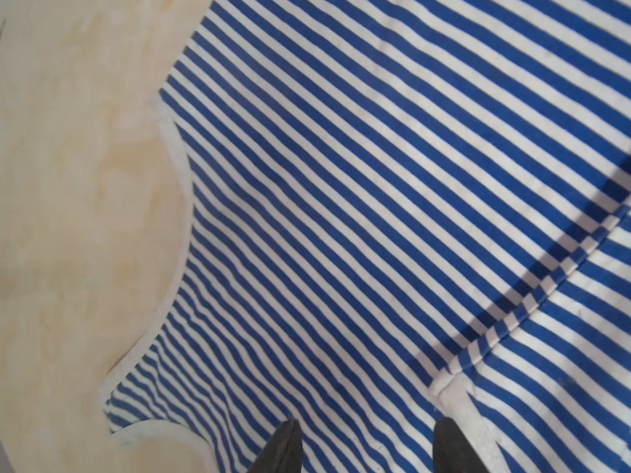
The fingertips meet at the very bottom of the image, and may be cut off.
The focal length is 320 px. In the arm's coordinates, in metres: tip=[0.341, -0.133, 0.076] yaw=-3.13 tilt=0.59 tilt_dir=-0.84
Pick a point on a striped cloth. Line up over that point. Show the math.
Striped cloth: at (426, 138)
Spot straight below the gripper: (413, 370)
Error right in the image ≈ 0.006 m
Error up in the image ≈ 0.102 m
Image right, in the arm's axes = (cos(yaw), sin(yaw)) = (cos(-3.13), sin(-3.13)) = (-1.000, -0.012)
Image up, in the arm's axes = (-sin(yaw), cos(yaw)) = (0.012, -1.000)
Move = error right × image right + error up × image up = 0.006 × (-1.000, -0.012) + 0.102 × (0.012, -1.000) = (-0.005, -0.102) m
Target = tip + move = (0.341, -0.133) + (-0.005, -0.102) = (0.336, -0.235) m
Distance to move = √((-0.005)² + (-0.102)²) = 0.102 m
Lined up before the move (within 0.02 m)? 0.102 ≥ 0.02, so no
